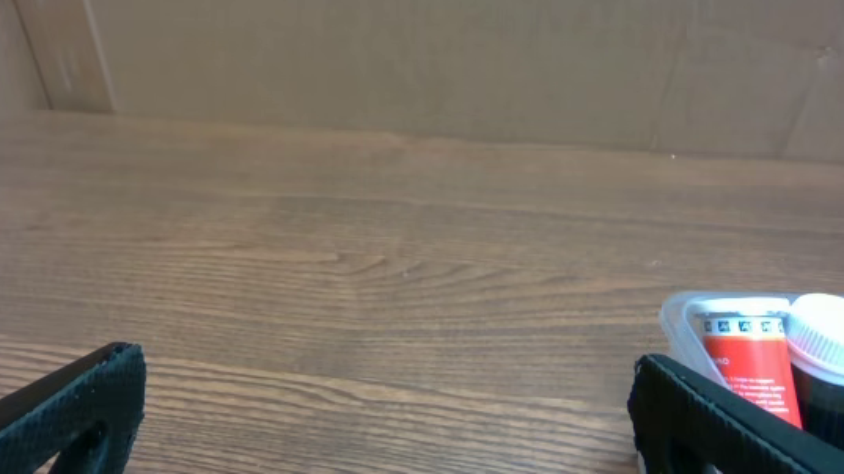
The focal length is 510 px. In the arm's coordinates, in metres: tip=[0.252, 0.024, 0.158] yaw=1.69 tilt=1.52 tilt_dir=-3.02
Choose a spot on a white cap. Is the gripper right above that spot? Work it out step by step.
White cap: at (833, 339)
Spot straight below the gripper: below the image
Error right in the image ≈ 0.170 m
Error up in the image ≈ 0.071 m
Image right, in the arm's axes = (cos(yaw), sin(yaw)) = (cos(1.69), sin(1.69)) = (-0.119, 0.993)
Image up, in the arm's axes = (-sin(yaw), cos(yaw)) = (-0.993, -0.119)
Move = error right × image right + error up × image up = 0.170 × (-0.119, 0.993) + 0.071 × (-0.993, -0.119) = (-0.091, 0.160) m
Goal = tip + move = (0.252, 0.024) + (-0.091, 0.160) = (0.161, 0.184) m
Distance to move = √((-0.091)² + 0.160²) = 0.184 m
Lined up (within 0.02 m)? 0.184 ≥ 0.02, so no
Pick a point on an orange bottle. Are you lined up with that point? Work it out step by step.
Orange bottle: at (742, 352)
Spot straight below the gripper: below the image
Error right in the image ≈ 0.141 m
Error up in the image ≈ 0.074 m
Image right, in the arm's axes = (cos(yaw), sin(yaw)) = (cos(1.69), sin(1.69)) = (-0.119, 0.993)
Image up, in the arm's axes = (-sin(yaw), cos(yaw)) = (-0.993, -0.119)
Move = error right × image right + error up × image up = 0.141 × (-0.119, 0.993) + 0.074 × (-0.993, -0.119) = (-0.090, 0.131) m
Goal = tip + move = (0.252, 0.024) + (-0.090, 0.131) = (0.162, 0.155) m
Distance to move = √((-0.090)² + 0.131²) = 0.159 m
Lined up (within 0.02 m)? 0.159 ≥ 0.02, so no
